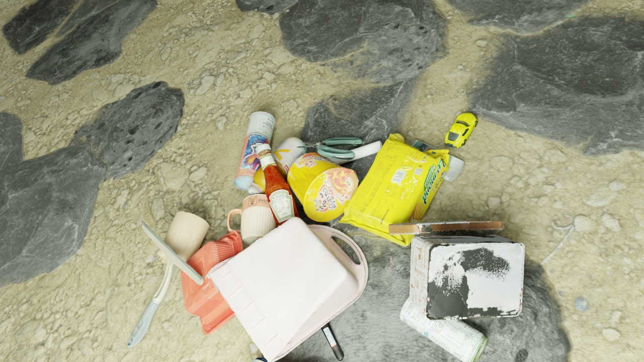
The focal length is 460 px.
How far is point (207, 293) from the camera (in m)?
0.926
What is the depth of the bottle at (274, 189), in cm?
102.9
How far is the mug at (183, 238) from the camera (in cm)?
108.0
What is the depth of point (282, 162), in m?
1.081
